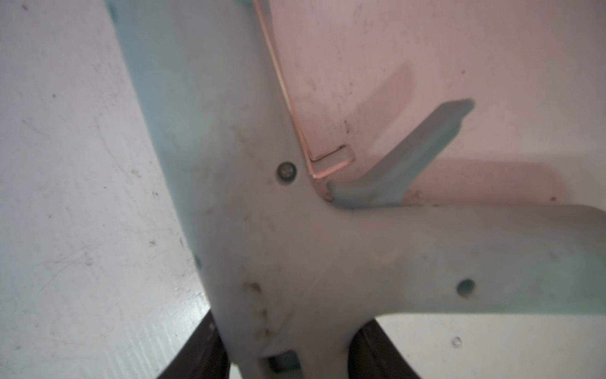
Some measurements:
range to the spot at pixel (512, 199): 3.6 inches
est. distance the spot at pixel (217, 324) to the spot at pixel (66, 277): 3.9 inches
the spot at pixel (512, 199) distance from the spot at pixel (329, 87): 3.6 inches
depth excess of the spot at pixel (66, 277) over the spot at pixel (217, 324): 1.5 inches
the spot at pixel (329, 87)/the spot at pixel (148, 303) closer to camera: the spot at pixel (329, 87)
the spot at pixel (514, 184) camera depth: 3.5 inches
